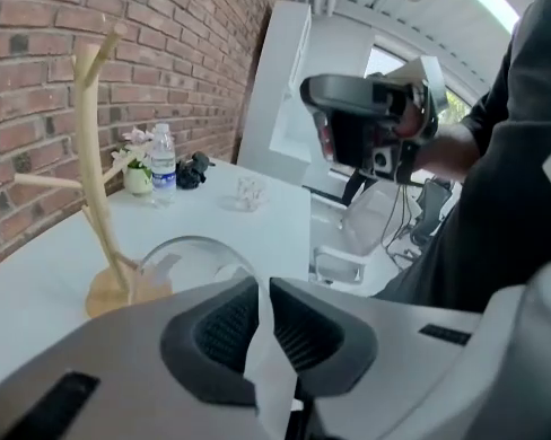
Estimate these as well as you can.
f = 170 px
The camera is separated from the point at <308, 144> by 245.6cm.
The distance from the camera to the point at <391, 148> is 15.5cm.
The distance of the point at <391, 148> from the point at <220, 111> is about 104.4cm.
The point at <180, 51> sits 37.8cm from the camera.
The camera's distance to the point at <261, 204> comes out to 59.9cm.
